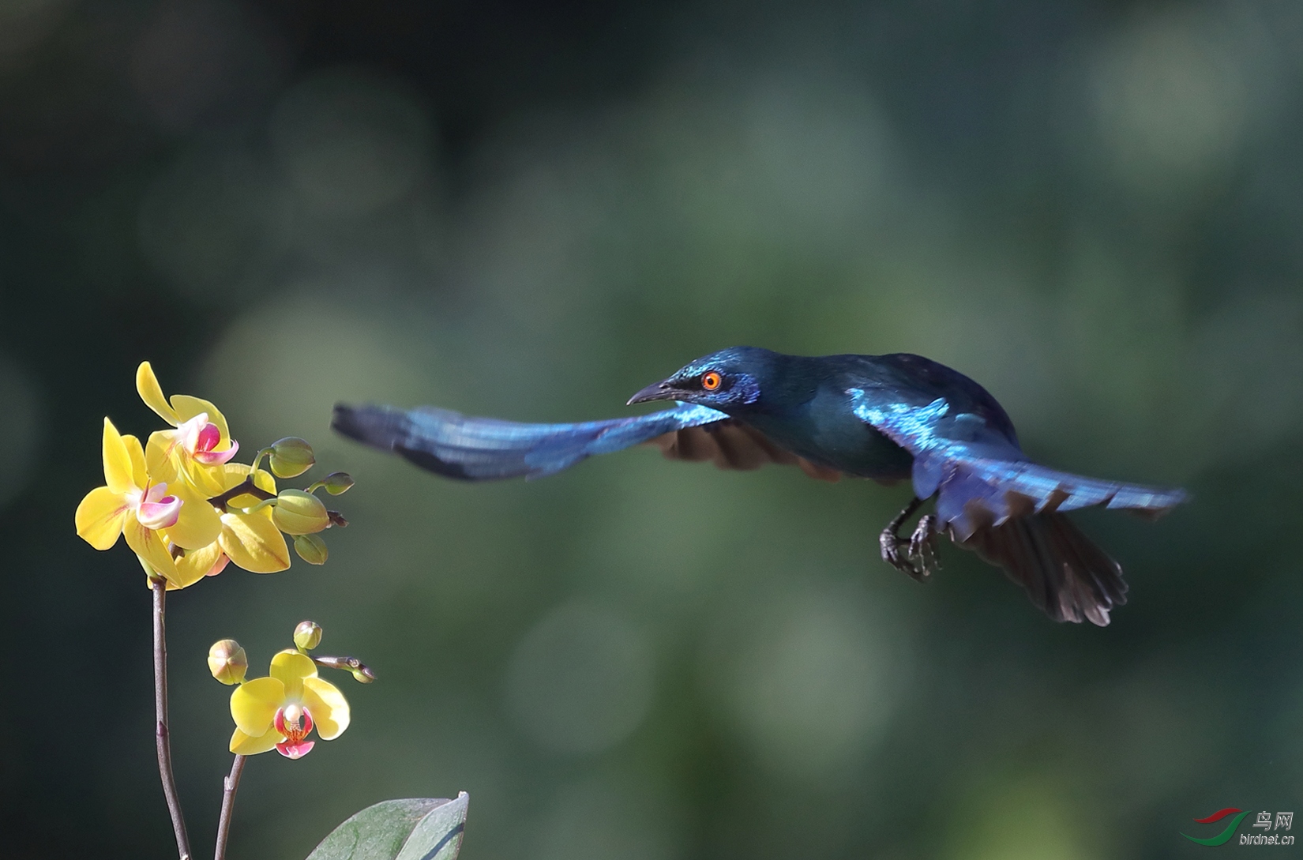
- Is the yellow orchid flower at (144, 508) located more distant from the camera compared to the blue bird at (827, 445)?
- nope
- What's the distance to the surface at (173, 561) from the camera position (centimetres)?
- 61.2 cm
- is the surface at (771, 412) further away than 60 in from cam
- nope
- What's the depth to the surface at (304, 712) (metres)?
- 0.626 m
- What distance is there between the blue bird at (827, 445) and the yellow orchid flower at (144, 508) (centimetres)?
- 28.1 cm
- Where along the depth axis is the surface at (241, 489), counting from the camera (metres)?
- 0.623 m
